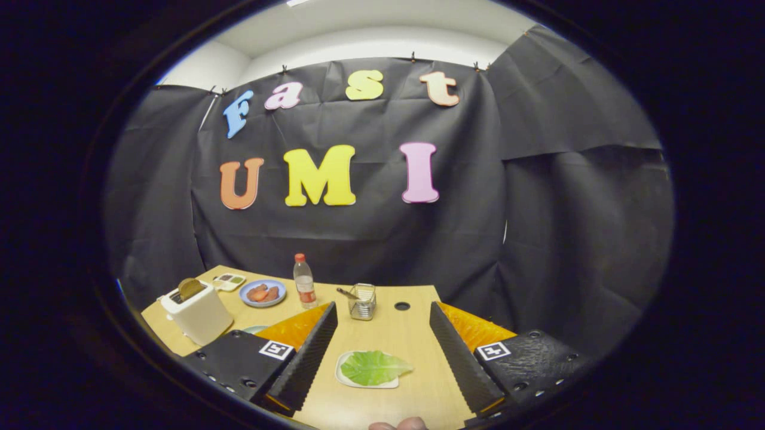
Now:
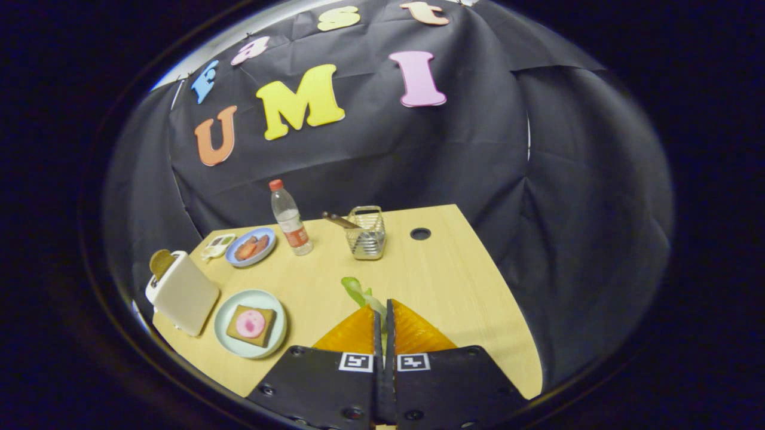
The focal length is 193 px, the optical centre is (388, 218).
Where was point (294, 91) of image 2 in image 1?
[317, 165]
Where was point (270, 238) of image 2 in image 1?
[280, 290]
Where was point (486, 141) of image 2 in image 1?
[468, 232]
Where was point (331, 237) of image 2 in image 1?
[333, 298]
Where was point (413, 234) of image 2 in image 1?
[397, 306]
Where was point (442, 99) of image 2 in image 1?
[435, 196]
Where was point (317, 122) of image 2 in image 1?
[331, 202]
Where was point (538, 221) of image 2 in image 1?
[506, 297]
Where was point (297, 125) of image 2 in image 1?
[315, 200]
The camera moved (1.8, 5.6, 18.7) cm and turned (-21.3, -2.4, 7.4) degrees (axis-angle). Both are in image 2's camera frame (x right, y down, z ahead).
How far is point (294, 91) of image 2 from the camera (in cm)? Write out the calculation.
Same point in image 1: (317, 165)
Lens distortion: too large to triangulate
Depth ≈ 52.5 cm
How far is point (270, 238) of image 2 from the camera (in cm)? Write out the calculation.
Same point in image 1: (280, 290)
Lens distortion: too large to triangulate
Depth ≈ 57.1 cm
